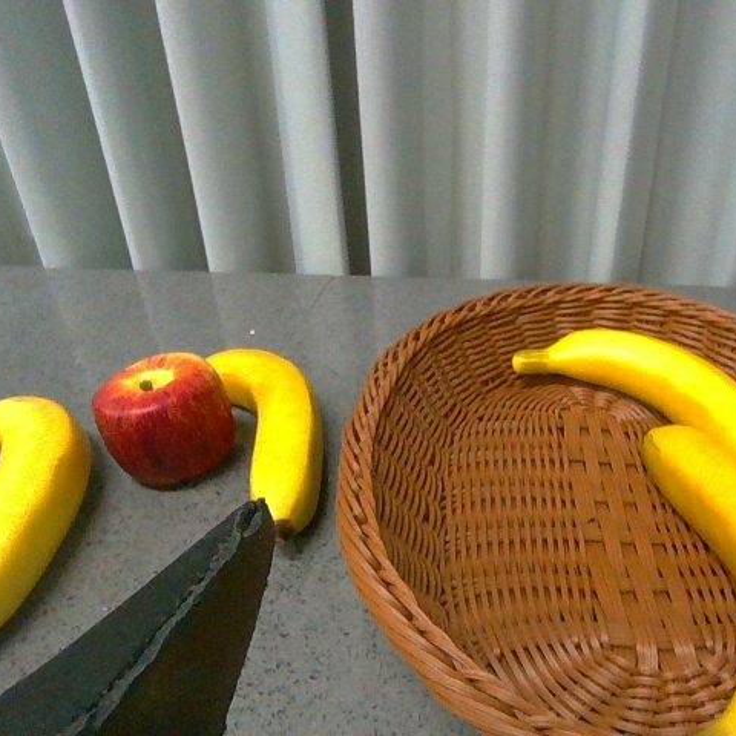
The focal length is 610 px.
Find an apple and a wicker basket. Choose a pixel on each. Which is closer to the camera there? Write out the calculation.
Apple: at (163, 413), depth ≈ 31.7 cm
Wicker basket: at (520, 560), depth ≈ 28.5 cm
Compare the depths: 28.5 < 31.7
Closer: wicker basket
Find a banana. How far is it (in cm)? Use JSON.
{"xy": [264, 384], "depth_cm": 37.0}
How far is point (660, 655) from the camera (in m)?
0.244
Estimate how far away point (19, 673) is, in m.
0.245
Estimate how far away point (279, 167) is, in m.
0.626
